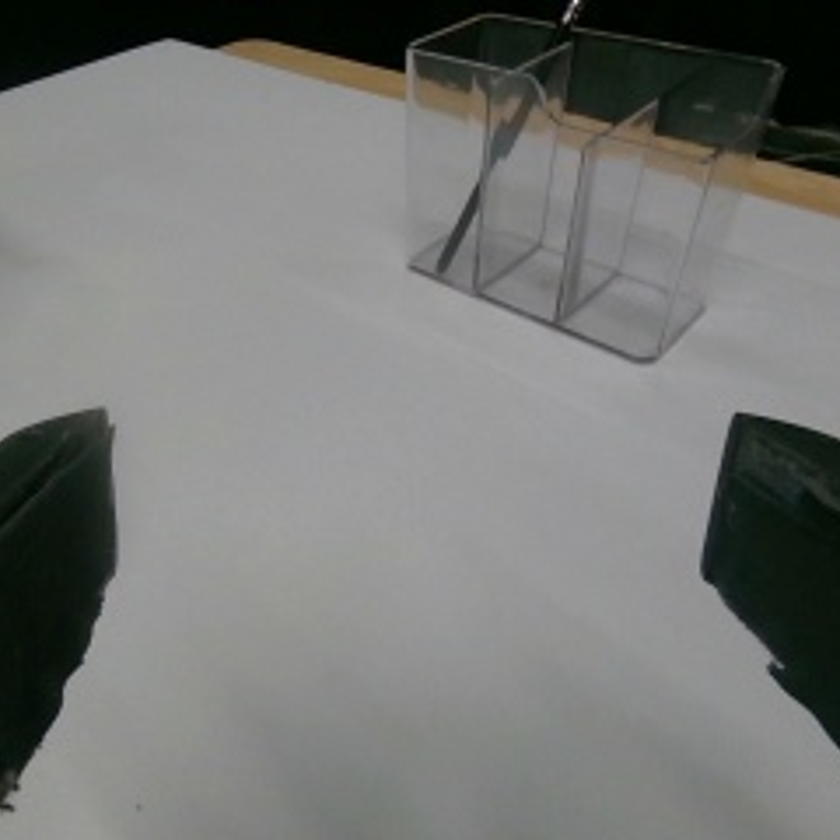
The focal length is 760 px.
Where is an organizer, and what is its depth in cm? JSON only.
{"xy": [589, 138], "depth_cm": 26.7}
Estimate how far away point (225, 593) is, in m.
0.233
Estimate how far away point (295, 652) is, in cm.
21.7
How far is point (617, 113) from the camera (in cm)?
30.8
